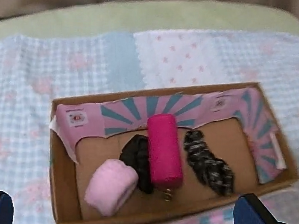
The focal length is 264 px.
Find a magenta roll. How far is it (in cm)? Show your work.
Position in the image: (163, 157)
Opposite edges: (149, 154), (179, 151)
Span in pixels = sqrt((179 - 149)**2 + (154 - 151)**2) = 30 px
Real span ~ 4.2 cm
Depth = focal length * real span / span in pixels = 264 * 4.2 / 30 = 37.0 cm
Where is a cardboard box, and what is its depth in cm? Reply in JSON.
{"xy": [64, 196], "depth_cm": 32.2}
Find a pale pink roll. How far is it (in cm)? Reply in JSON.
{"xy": [110, 187], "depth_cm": 34.1}
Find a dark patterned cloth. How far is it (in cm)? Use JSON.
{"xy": [209, 164], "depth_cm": 36.5}
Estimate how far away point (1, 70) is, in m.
0.522
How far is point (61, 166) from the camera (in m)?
0.337
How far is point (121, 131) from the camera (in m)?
0.415
